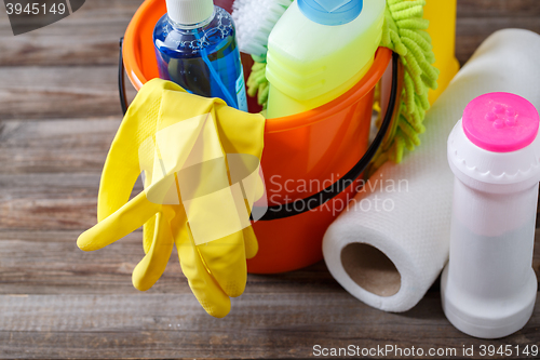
Judging by eye, the glove finger seen at (200,275) is 0.73 m from the camera.
Measured from the camera, the blue liquid in bottle is 0.75 m away.
Along the camera's viewing axis, the bucket handle is 0.82 m out.
Between the glove finger seen at (200,275) and the blue liquid in bottle seen at (202,57), the distance is 0.19 m.
